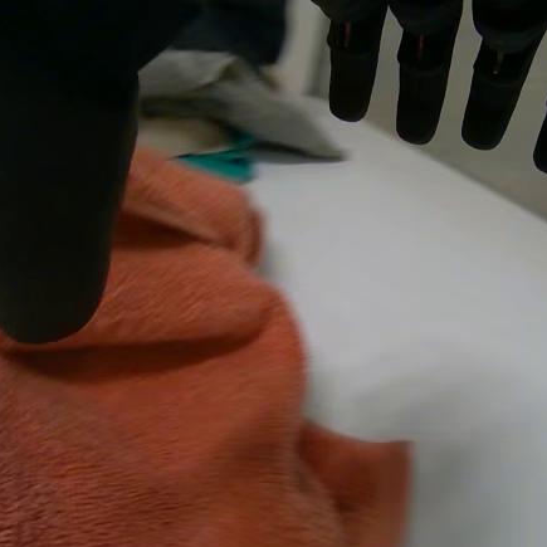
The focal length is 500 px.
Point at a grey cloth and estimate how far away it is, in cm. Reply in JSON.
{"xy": [215, 87], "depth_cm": 48.0}
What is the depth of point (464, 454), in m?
0.267
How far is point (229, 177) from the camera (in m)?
0.484
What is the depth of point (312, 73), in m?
0.807
